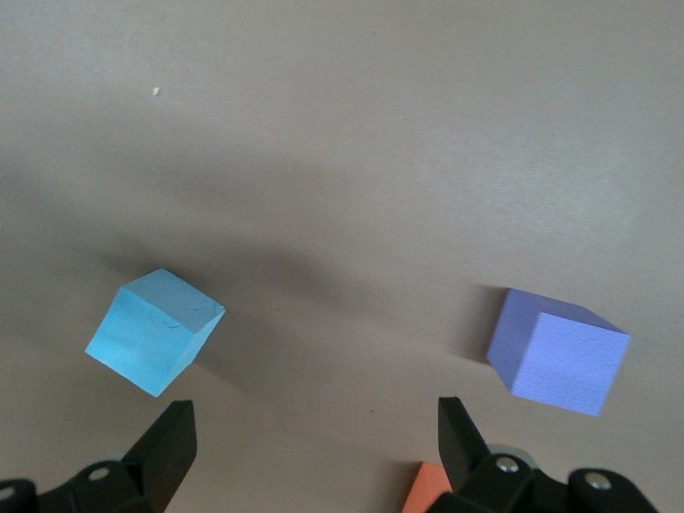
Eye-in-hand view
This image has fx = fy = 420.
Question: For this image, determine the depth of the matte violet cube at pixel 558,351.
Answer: 26.3 cm.

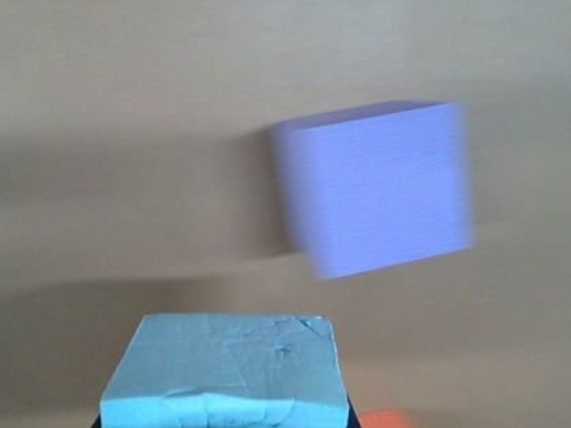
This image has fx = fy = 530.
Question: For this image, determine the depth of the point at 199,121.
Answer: 24.5 cm.

